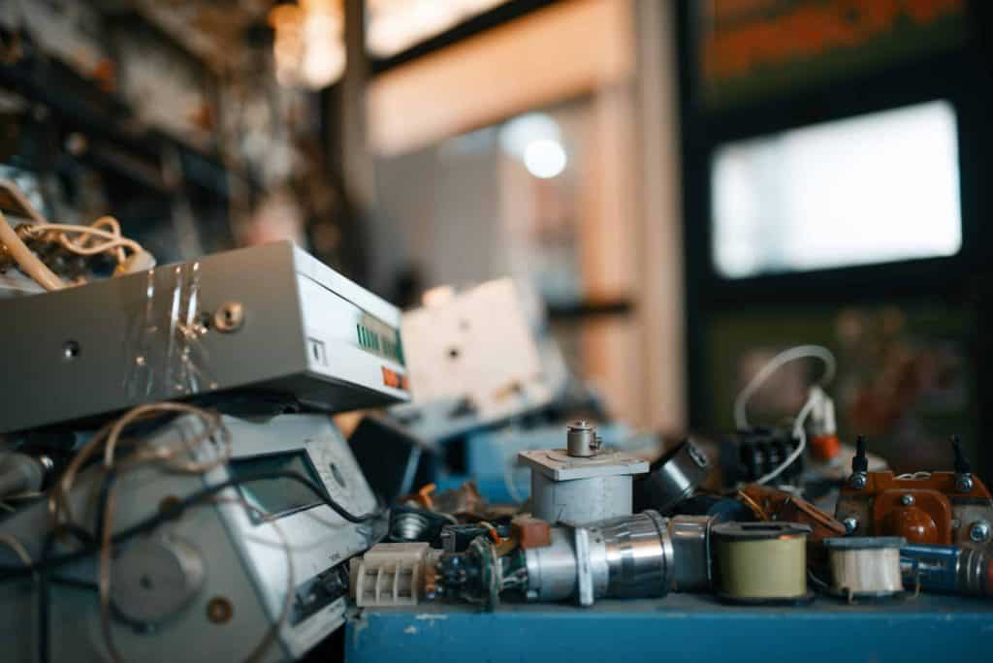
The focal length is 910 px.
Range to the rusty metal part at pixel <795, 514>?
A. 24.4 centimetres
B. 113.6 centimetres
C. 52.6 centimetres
C.
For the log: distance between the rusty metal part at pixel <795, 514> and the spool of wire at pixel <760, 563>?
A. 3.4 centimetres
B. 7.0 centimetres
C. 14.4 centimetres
B.
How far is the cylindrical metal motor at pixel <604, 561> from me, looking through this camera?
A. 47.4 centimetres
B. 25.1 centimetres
A.
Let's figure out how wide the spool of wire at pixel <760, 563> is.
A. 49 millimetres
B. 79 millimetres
A.
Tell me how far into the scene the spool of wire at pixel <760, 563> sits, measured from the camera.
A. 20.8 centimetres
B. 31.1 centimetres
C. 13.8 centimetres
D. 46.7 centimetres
D.
